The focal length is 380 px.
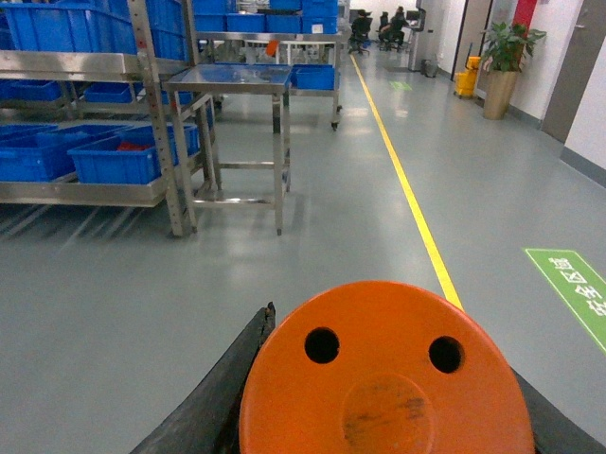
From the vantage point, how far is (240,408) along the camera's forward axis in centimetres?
6.5

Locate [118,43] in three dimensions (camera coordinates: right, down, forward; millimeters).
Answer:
(-798, -801, 1579)

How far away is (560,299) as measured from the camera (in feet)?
5.531

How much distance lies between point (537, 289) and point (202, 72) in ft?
6.458

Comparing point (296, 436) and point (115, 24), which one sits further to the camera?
point (115, 24)

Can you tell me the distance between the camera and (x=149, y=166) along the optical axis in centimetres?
177.1

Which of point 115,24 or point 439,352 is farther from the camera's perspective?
point 115,24

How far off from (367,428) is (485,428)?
0.062ft

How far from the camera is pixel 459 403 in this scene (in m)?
0.063

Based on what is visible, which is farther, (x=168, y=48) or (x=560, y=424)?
(x=168, y=48)

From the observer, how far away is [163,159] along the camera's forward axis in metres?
1.804

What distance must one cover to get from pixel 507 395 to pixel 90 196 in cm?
201.7

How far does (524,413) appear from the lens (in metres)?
0.062

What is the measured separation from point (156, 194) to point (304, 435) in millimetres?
1906

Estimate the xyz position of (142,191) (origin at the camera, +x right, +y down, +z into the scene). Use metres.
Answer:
(-0.774, -0.203, 1.754)

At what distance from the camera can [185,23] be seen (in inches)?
81.35

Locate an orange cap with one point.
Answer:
(380, 359)

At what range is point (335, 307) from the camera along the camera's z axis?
6.7 cm
